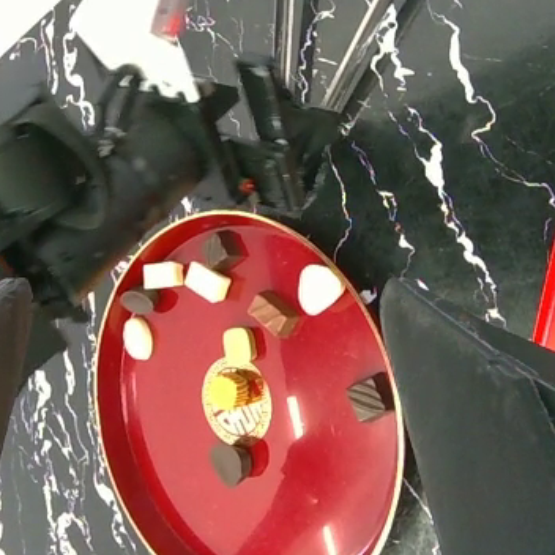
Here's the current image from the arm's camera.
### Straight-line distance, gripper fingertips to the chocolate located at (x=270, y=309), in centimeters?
About 31.4 cm straight-line.

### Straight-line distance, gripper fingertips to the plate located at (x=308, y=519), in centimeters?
About 36.2 cm straight-line.

